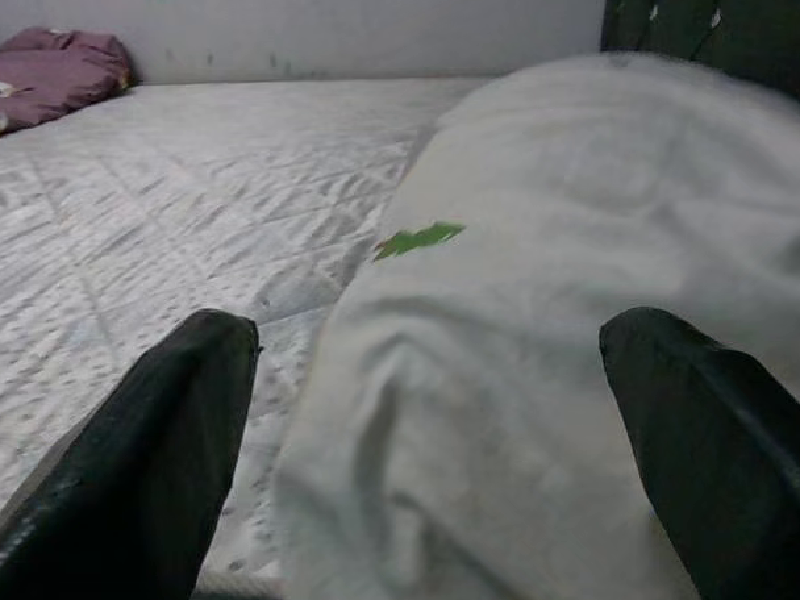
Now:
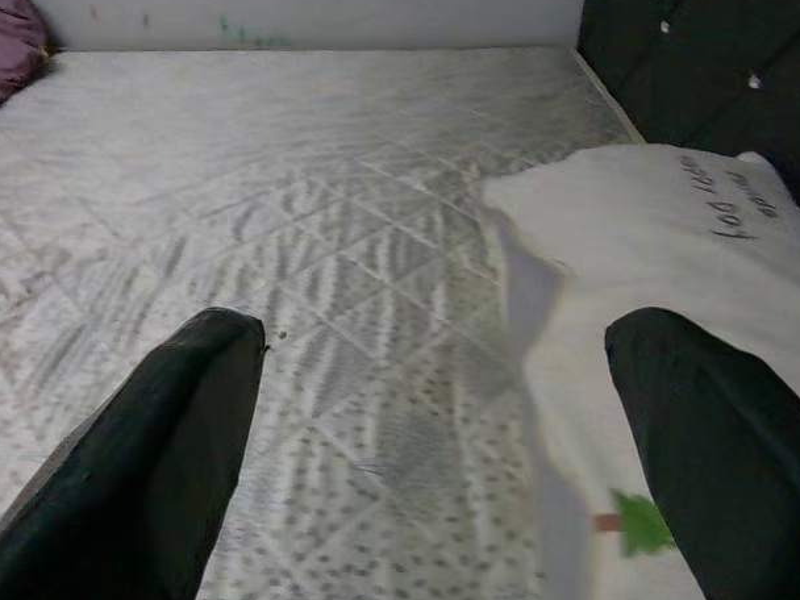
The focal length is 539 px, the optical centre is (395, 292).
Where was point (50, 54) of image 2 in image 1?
[129, 85]
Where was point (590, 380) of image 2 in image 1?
[434, 178]
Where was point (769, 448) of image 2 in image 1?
on the gripper
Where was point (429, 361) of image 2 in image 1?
[345, 251]
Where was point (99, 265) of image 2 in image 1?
[89, 190]
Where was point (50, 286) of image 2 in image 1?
[42, 200]
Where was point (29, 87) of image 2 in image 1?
[102, 102]
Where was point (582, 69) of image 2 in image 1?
hidden
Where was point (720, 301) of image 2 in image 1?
[574, 99]
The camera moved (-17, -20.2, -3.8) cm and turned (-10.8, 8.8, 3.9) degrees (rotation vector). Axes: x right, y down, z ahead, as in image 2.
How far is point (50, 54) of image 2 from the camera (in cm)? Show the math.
Match in image 1: (129, 85)
Lens distortion: small
Without the rotation = (129, 85) rotated by (10.8, -8.8, -3.9) degrees = (-40, -46)
Disparity in y = -46 − 54 = -100 px
Pixels from centre = -46 − 292 = -338 px
Depth = (focal length × move down − pixels from centre × move ahead) / disparity = (539 × (-20.2) − (-338) × (-3.8)) / (-100) = (-10887.8 − 1284.4) / (-100) = -12172.2 / (-100) = 121.7 cm
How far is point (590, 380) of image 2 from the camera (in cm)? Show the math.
Match in image 1: (434, 178)
Lens distortion: small
Without the rotation = (434, 178) rotated by (10.8, -8.8, -3.9) degrees = (339, 66)
Disparity in y = 66 − 380 = -314 px
Pixels from centre = 66 − 292 = -226 px
Depth = (focal length × move down − pixels from centre × move ahead) / disparity = (539 × (-20.2) − (-226) × (-3.8)) / (-314) = (-10887.8 − 858.8) / (-314) = -11746.6 / (-314) = 37.4 cm
